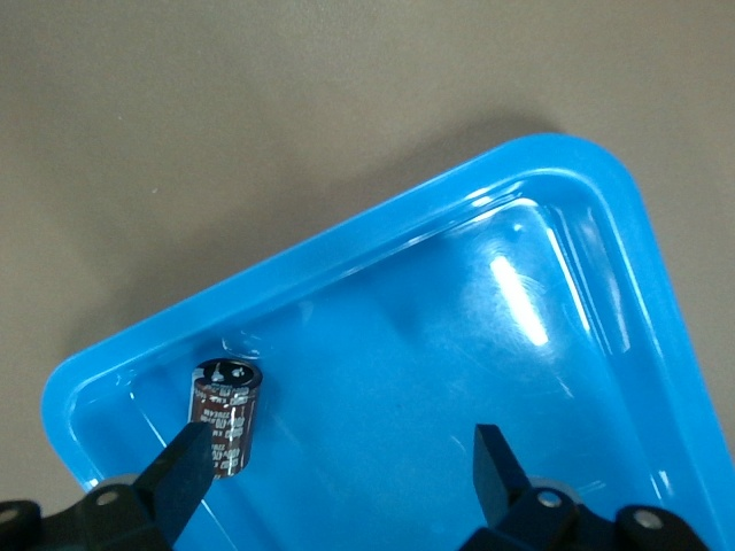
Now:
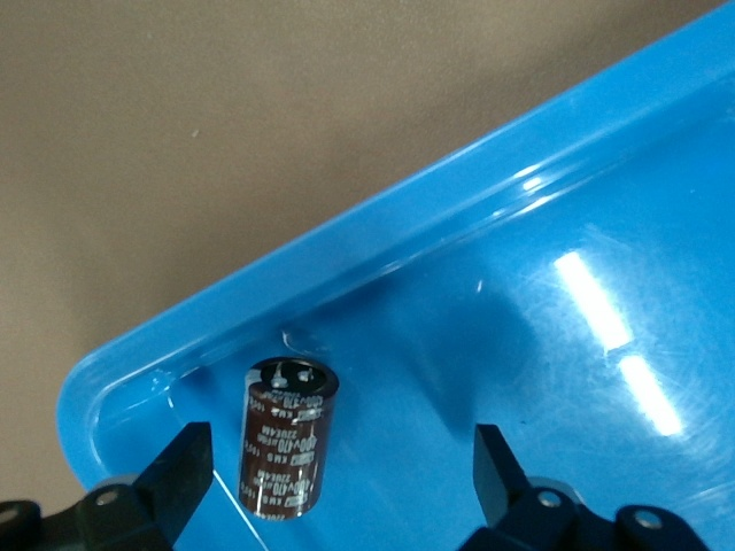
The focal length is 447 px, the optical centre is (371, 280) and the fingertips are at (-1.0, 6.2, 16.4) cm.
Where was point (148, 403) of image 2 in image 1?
[114, 394]
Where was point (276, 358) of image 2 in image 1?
[215, 359]
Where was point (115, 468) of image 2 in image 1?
[88, 445]
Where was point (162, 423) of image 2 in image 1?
[126, 409]
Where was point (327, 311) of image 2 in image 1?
[258, 324]
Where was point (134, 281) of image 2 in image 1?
[102, 301]
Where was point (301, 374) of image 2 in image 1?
[234, 371]
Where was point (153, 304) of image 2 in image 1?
[116, 320]
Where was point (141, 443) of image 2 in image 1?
[109, 426]
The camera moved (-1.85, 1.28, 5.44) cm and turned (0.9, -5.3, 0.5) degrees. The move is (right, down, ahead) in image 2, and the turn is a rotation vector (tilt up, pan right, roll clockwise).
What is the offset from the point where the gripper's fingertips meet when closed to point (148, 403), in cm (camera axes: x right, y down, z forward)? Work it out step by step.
Same point in image 1: (114, 394)
Lens distortion: small
Without the rotation = (114, 394) rotated by (-0.9, 5.3, -0.5) degrees = (166, 398)
Disparity in x = 166 - 148 = 18 px
Pixels from centre = 166 - 371 = -205 px
Depth = (focal length * move right - pixels from centre * move ahead) / disparity = (447 * (-1.85) - (-205) * 5.44) / 18 = (-826.95 - (-1115.2)) / 18 = 288.25 / 18 = 16.0 cm
Right of the camera = (x - centre x) * depth / focal length = (148 - 371) * 16.0 / 447 = -8.0 cm
Down from the camera = (y - centre y) * depth / focal length = (403 - 280) * 16.0 / 447 = 4.4 cm
Offset = (right, down, depth) - fingertips = (-8.0, 4.4, 16.0) - (-1.0, 6.2, 16.4) = (-7.0, -1.8, -0.4) cm
Would the fingertips close on that exact spot? no
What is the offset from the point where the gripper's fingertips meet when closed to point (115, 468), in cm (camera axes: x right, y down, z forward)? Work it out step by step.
Same point in image 1: (88, 445)
Lens distortion: small
Without the rotation = (88, 445) rotated by (-0.9, 5.3, -0.5) degrees = (143, 446)
Disparity in x = 143 - 115 = 28 px
Pixels from centre = 143 - 371 = -228 px
Depth = (focal length * move right - pixels from centre * move ahead) / disparity = (447 * (-1.85) - (-228) * 5.44) / 28 = (-826.95 - (-1240.32)) / 28 = 413.37 / 28 = 14.8 cm
Right of the camera = (x - centre x) * depth / focal length = (115 - 371) * 14.8 / 447 = -8.5 cm
Down from the camera = (y - centre y) * depth / focal length = (468 - 280) * 14.8 / 447 = 6.2 cm
Offset = (right, down, depth) - fingertips = (-8.5, 6.2, 14.8) - (-1.0, 6.2, 16.4) = (-7.5, 0.0, -1.6) cm
Would the fingertips close on that exact spot? no
